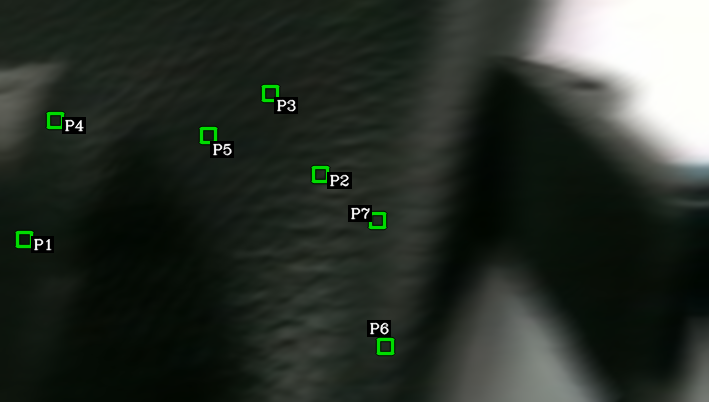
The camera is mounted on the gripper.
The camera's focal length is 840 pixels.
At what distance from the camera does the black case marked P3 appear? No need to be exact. 95 mm
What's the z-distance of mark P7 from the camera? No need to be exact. 89 mm
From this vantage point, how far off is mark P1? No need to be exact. 77 mm
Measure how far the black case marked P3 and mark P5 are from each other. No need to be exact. 9 mm
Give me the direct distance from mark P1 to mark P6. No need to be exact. 37 mm
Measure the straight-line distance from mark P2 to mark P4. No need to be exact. 31 mm
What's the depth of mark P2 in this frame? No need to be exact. 91 mm
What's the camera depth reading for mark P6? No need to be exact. 84 mm
